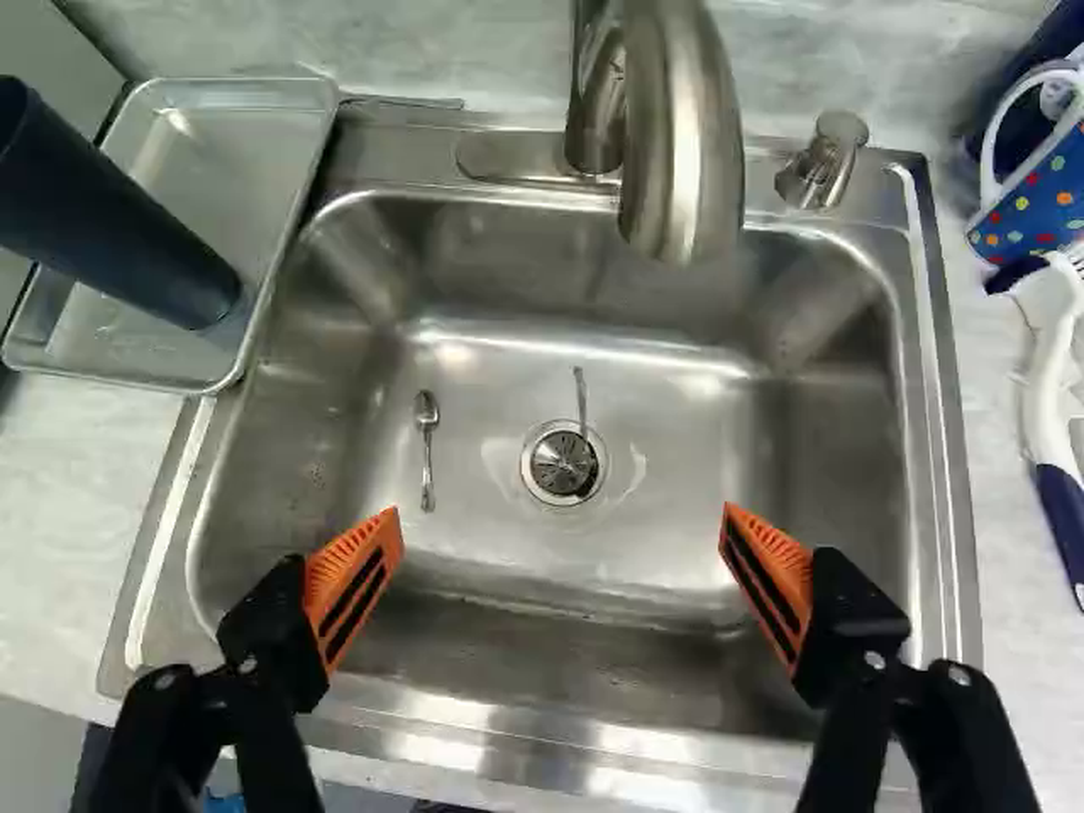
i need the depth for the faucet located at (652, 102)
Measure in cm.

15 cm, roughly.

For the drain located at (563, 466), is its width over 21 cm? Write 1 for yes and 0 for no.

0

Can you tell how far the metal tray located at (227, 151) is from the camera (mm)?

I'd estimate 399 mm.

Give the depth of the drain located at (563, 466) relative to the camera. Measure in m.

0.54 m.

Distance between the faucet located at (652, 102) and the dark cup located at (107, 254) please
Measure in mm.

Somewhere around 347 mm.

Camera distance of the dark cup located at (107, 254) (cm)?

Approximately 26 cm.

